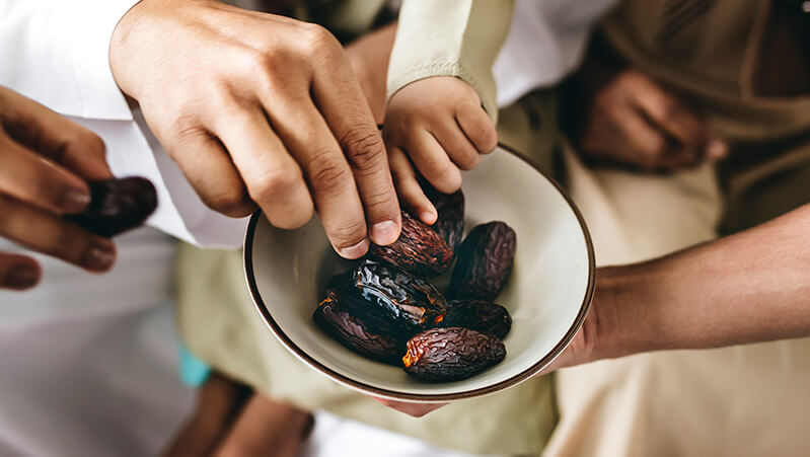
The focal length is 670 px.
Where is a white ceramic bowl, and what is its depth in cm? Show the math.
Position in the image: (524, 295)
Opposite edges: (260, 313), (591, 258)
Apparent size = √((591 − 260)² + (313 − 258)²) = 336 px
Actual size ≈ 15.0 cm
Depth = focal length × actual size ÷ apparent size = 670 × 15.0 ÷ 336 = 29.9 cm
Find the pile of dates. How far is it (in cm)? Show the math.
Position in the image: (417, 307)
Opposite edges: (340, 341), (514, 250)
Apparent size = √((514 − 340)² + (341 − 250)²) = 196 px
Actual size ≈ 8.8 cm
Depth = focal length × actual size ÷ apparent size = 670 × 8.8 ÷ 196 = 30.1 cm
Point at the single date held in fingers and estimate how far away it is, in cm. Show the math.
Position in the image: (416, 249)
Opposite edges: (372, 244), (452, 255)
Apparent size = √((452 − 372)² + (255 − 244)²) = 81 px
Actual size ≈ 3.6 cm
Depth = focal length × actual size ÷ apparent size = 670 × 3.6 ÷ 81 = 29.8 cm
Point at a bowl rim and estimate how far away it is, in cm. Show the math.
Position in the image: (450, 394)
Opposite edges: (271, 330), (590, 300)
Apparent size = √((590 − 271)² + (330 − 300)²) = 320 px
Actual size ≈ 12.4 cm
Depth = focal length × actual size ÷ apparent size = 670 × 12.4 ÷ 320 = 26.0 cm
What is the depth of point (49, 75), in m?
0.345
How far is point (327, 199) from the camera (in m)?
0.270
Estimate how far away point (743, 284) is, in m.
0.338
